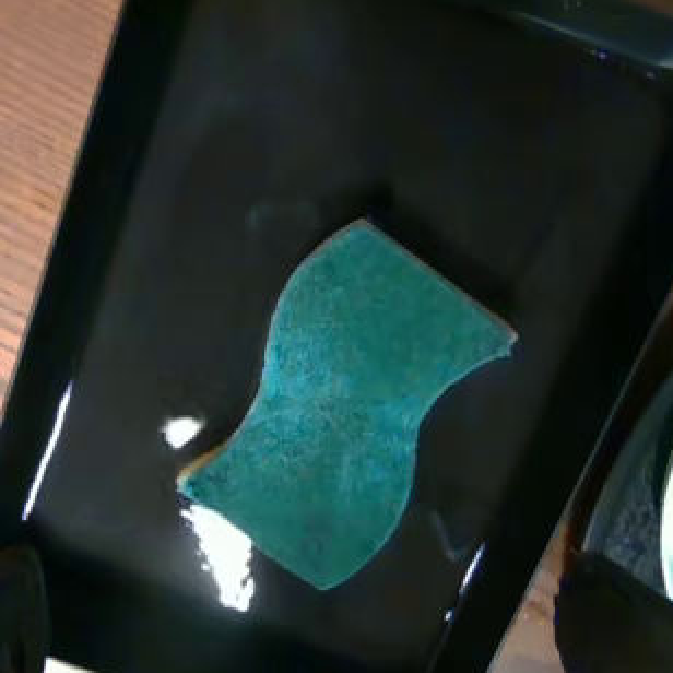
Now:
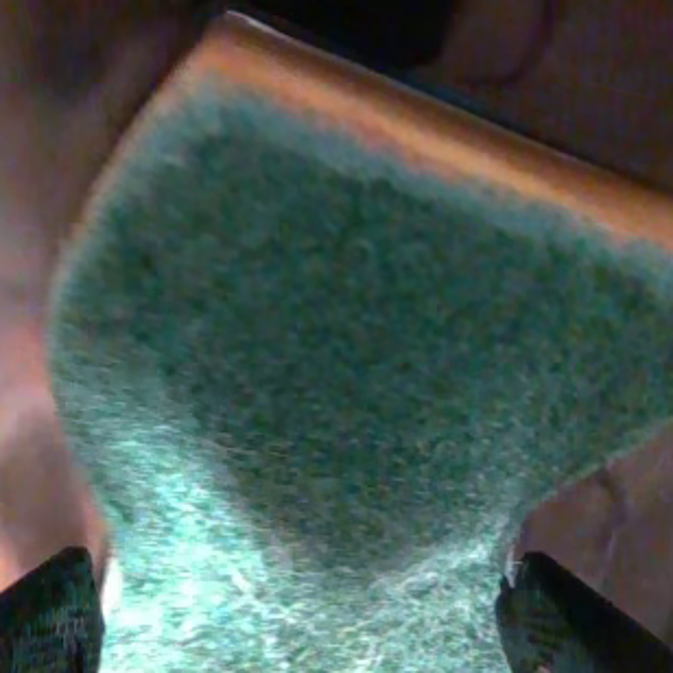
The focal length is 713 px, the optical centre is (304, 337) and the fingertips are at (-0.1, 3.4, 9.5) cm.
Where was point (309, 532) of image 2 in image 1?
[351, 375]
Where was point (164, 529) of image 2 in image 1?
[293, 372]
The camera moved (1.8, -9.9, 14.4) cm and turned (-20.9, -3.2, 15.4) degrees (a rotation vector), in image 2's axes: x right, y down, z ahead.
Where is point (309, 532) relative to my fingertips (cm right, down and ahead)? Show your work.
Match in image 1: (351, 375)
Lens distortion: small
Corrected for the turn = (351, 375) rotated by (20.9, 3.2, -15.4) degrees = (367, 89)
Disparity in y = 89 − 532 = -443 px
Pixels from centre = 89 − 337 = -248 px
Depth = (focal length × move down − pixels from centre × move ahead) ÷ disparity = (713 × (-9.9) − (-248) × 14.4) ÷ (-443) = (-7058.7 − (-3571.2)) ÷ (-443) = -3487.5 ÷ (-443) = 7.9 cm
Right of the camera = (x − centre x) × depth ÷ focal length = (309 − 304) × 7.9 ÷ 713 = 0.1 cm
Down from the camera = (y − centre y) × depth ÷ focal length = (532 − 337) × 7.9 ÷ 713 = 2.2 cm
Offset = (right, down, depth) − fingertips = (0.1, 2.2, 7.9) − (-0.1, 3.4, 9.5) = (0.2, -1.2, -1.6) cm
If I closed now, would that point be between the fingertips? no
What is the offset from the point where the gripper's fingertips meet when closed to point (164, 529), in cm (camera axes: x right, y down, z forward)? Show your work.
Match in image 1: (293, 372)
Lens distortion: small
Corrected for the turn = (293, 372) rotated by (20.9, 3.2, -15.4) degrees = (307, 104)
Disparity in y = 104 − 529 = -425 px
Pixels from centre = 104 − 337 = -233 px
Depth = (focal length × move down − pixels from centre × move ahead) ÷ disparity = (713 × (-9.9) − (-233) × 14.4) ÷ (-425) = (-7058.7 − (-3355.2)) ÷ (-425) = -3703.5 ÷ (-425) = 8.7 cm
Right of the camera = (x − centre x) × depth ÷ focal length = (164 − 304) × 8.7 ÷ 713 = -1.7 cm
Down from the camera = (y − centre y) × depth ÷ focal length = (529 − 337) × 8.7 ÷ 713 = 2.3 cm
Offset = (right, down, depth) − fingertips = (-1.7, 2.3, 8.7) − (-0.1, 3.4, 9.5) = (-1.6, -1.1, -0.8) cm
If I closed now, would that point be between the fingertips? maybe
